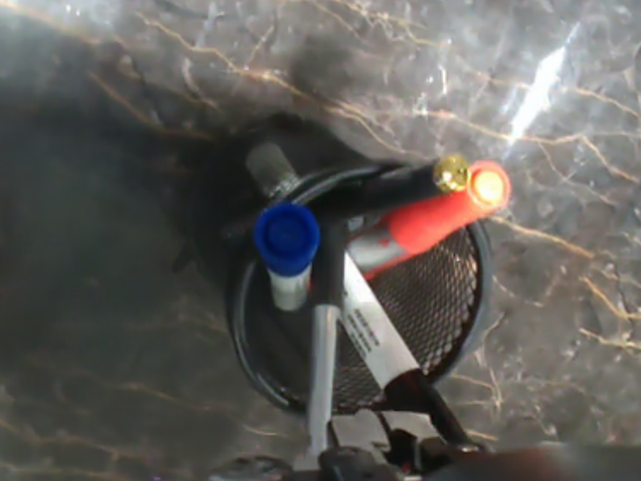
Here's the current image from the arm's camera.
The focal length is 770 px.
**Question:** Work out how far the spot at (x=7, y=98) is from the spot at (x=374, y=65). Give it in centimeters. Reply in plain English.
**Answer:** Between the spot at (x=7, y=98) and the spot at (x=374, y=65), the distance is 14.8 cm.

**Question:** Given the spot at (x=208, y=311) and the spot at (x=7, y=98), return the one farther from the camera. Reply in plain English.
**Answer:** Between the spot at (x=208, y=311) and the spot at (x=7, y=98), the object deeper in the scene is the spot at (x=208, y=311).

**Question:** Given the spot at (x=554, y=249) and the spot at (x=363, y=301), return the one farther from the camera. Reply in plain English.
**Answer:** Of the spot at (x=554, y=249) and the spot at (x=363, y=301), the more distant from the viewpoint is the spot at (x=554, y=249).

**Question:** Of the spot at (x=237, y=306) and the spot at (x=239, y=128), is the latter farther from the camera?
**Answer:** Yes.

